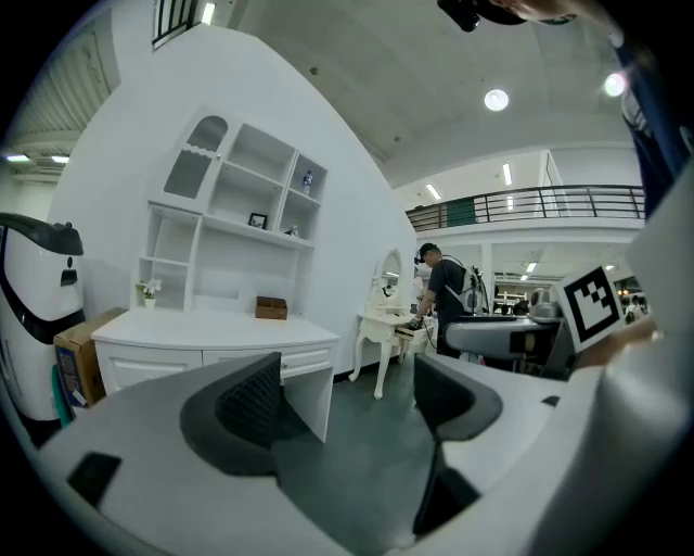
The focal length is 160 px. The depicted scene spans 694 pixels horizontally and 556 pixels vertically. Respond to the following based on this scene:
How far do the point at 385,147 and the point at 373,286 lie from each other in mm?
5302

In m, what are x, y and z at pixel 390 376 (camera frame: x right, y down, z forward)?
(0.522, 1.250, 1.854)

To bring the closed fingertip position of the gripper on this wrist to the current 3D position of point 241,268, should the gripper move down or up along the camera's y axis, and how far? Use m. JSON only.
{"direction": "up", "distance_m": 0.112}

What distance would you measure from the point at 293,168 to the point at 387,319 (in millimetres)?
1518

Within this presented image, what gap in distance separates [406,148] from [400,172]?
3.197 feet

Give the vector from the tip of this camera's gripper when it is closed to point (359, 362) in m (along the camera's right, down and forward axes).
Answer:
(0.100, 0.870, 1.555)

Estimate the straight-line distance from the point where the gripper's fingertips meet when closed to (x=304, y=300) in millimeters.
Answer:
1047

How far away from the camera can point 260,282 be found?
1084 mm

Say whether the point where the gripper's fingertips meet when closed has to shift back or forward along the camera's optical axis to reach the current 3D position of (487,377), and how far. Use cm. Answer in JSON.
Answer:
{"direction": "back", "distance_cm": 4.7}

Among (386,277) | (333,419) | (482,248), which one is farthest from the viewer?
(482,248)

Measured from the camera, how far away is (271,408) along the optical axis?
83 mm

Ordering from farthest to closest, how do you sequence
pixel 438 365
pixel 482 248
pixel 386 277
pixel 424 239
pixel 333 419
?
pixel 424 239 → pixel 482 248 → pixel 386 277 → pixel 333 419 → pixel 438 365

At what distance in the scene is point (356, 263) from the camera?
1.688 metres

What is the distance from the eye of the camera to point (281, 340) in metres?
0.622

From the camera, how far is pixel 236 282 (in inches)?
38.24

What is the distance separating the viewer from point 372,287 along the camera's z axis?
188.5cm

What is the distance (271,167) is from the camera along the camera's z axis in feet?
3.378

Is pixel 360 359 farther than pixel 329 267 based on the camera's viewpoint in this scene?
Yes

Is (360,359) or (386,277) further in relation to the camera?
(386,277)

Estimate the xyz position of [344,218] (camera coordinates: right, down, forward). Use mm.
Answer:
(-51, -575, 1550)

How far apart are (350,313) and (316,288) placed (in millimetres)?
504

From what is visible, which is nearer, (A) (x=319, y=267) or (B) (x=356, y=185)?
(A) (x=319, y=267)

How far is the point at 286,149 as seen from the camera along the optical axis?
0.921 meters

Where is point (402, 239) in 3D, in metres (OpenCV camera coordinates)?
(0.792, -0.565, 2.336)

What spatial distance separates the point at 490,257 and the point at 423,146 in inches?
158.01

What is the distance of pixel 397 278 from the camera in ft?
7.397

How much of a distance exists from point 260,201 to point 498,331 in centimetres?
132.3
